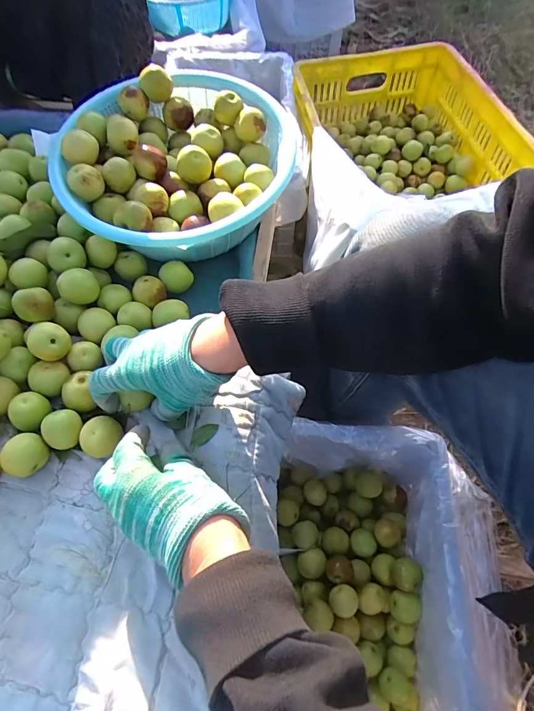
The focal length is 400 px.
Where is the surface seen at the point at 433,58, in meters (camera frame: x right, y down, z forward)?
(0.372, -0.664, 0.898)

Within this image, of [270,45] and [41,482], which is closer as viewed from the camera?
[41,482]

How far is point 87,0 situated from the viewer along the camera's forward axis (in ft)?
1.885

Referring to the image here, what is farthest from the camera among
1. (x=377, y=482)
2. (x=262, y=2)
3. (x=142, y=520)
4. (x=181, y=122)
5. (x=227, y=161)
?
(x=262, y=2)

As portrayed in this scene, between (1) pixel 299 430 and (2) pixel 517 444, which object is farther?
(1) pixel 299 430

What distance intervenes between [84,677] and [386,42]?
6.212 ft

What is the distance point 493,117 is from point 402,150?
0.584 ft

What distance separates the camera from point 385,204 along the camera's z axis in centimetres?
61.3

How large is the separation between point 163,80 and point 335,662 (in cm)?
59.1

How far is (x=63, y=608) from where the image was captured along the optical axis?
0.307 m

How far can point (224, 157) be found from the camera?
470 mm

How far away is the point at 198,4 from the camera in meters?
1.038

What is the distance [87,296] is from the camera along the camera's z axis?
416 millimetres

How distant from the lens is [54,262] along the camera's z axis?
41.7 cm

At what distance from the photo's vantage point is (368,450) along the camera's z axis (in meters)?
0.511

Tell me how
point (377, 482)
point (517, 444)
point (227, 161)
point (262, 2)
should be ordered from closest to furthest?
point (517, 444)
point (227, 161)
point (377, 482)
point (262, 2)

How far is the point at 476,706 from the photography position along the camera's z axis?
0.377 m

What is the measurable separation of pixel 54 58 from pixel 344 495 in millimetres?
853

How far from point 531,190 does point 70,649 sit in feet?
1.416

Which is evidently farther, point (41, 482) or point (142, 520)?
point (41, 482)

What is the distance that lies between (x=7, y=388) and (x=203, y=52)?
0.929 metres

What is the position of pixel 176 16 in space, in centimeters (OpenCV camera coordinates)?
(-23.1, -86.5, 102.7)

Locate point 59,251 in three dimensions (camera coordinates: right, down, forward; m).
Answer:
(-0.213, -0.107, 0.413)
